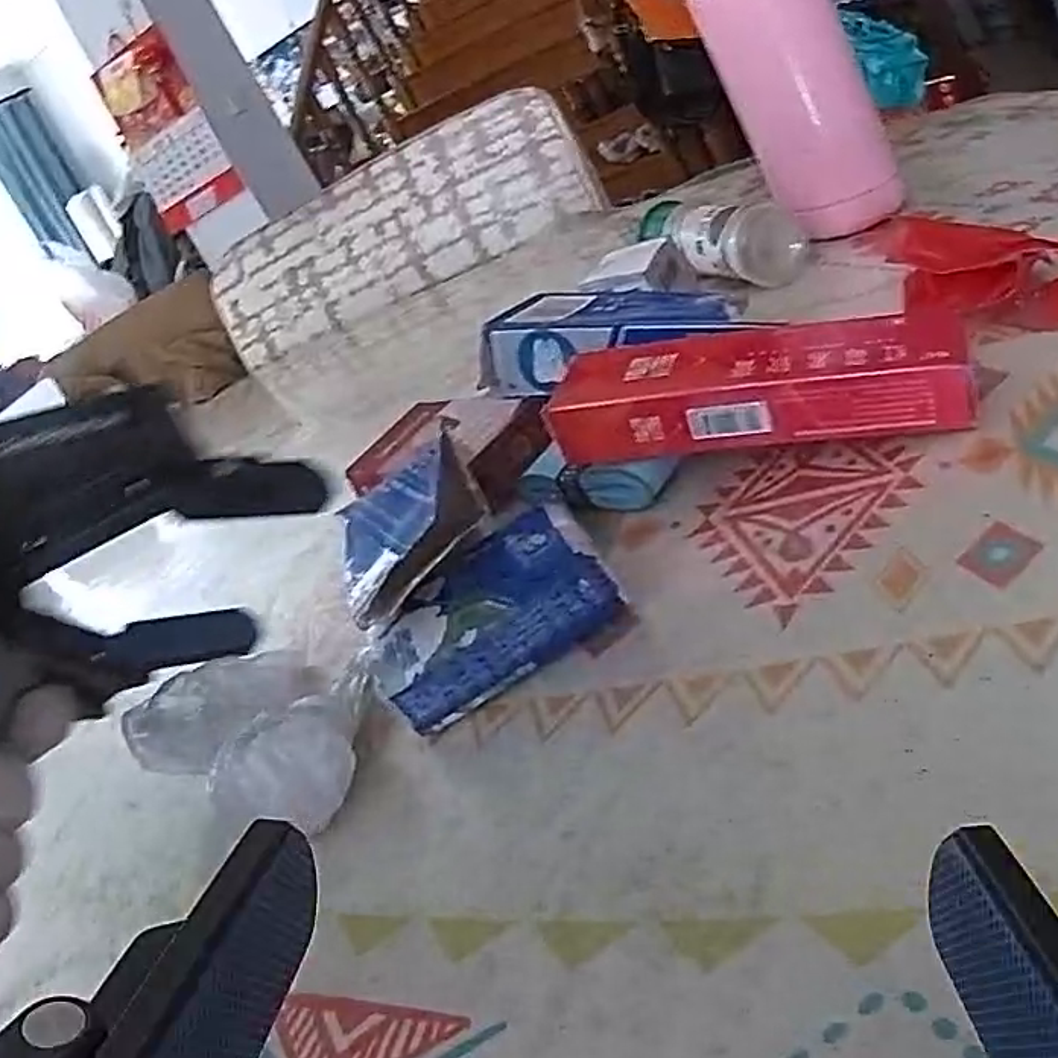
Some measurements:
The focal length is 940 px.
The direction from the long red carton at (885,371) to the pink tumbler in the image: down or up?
up
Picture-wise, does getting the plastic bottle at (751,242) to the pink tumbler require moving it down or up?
up
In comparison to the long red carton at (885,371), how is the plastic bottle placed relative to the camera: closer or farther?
farther
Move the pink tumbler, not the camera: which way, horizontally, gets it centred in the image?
left
